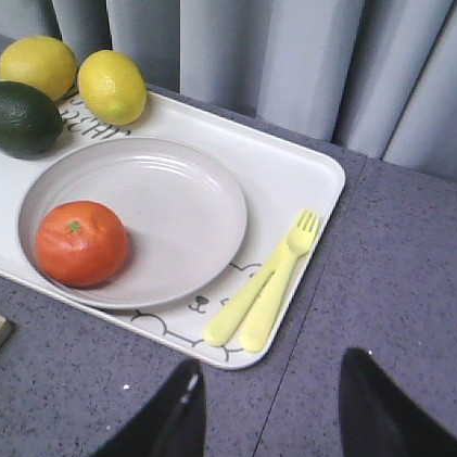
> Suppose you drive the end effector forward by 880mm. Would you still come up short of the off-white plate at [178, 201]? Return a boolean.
false
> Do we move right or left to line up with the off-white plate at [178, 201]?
left
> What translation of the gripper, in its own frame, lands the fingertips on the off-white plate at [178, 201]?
left: 93mm, down: 69mm, forward: 404mm
